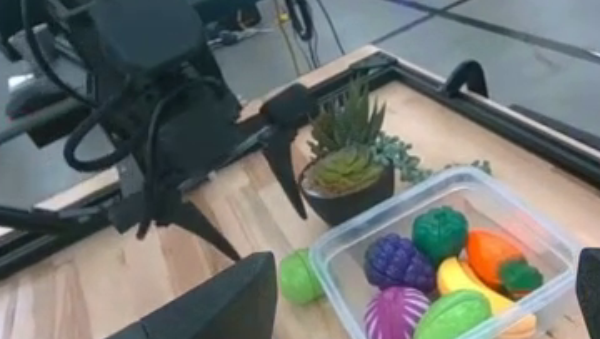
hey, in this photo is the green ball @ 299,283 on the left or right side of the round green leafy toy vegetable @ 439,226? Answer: left
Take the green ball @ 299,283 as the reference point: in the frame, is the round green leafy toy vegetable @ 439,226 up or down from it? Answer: up
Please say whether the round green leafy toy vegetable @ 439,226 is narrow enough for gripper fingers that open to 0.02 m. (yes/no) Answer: No
